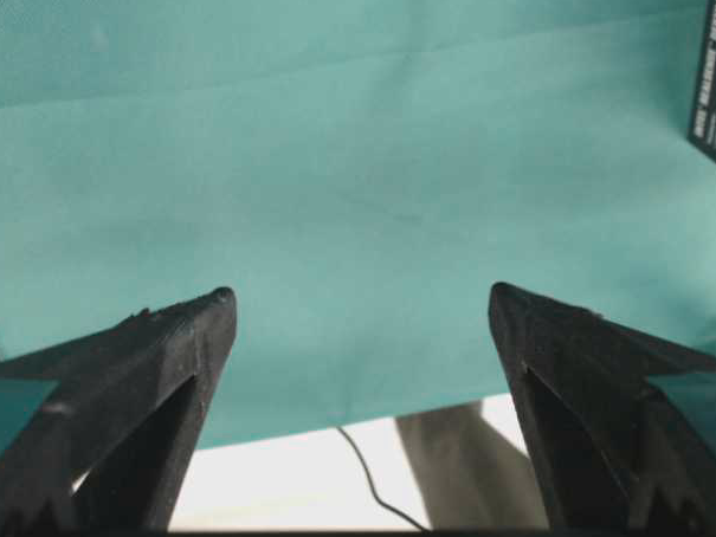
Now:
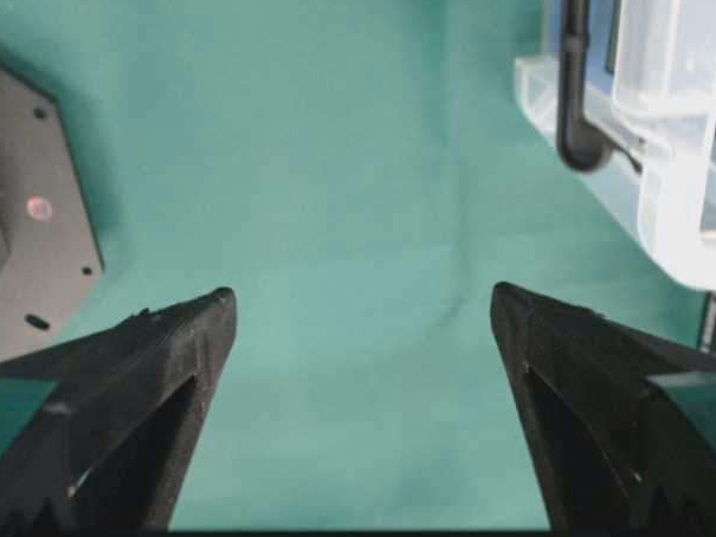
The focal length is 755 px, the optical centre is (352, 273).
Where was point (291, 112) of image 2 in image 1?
out of view
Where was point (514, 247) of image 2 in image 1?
out of view
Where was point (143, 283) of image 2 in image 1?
[21, 23]
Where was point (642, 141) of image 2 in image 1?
out of view
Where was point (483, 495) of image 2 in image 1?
[451, 309]
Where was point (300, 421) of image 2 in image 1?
[231, 216]
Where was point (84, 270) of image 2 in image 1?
out of view
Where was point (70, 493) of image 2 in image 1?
on the gripper
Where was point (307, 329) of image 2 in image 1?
[230, 89]
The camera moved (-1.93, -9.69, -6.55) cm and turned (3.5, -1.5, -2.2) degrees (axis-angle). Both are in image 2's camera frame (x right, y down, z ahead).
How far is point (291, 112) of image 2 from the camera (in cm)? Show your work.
Same point in image 1: out of view, so can't triangulate
Depth ≈ 36.0 cm
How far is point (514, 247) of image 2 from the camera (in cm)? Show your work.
Same point in image 1: out of view, so can't triangulate
Depth ≈ 41.1 cm
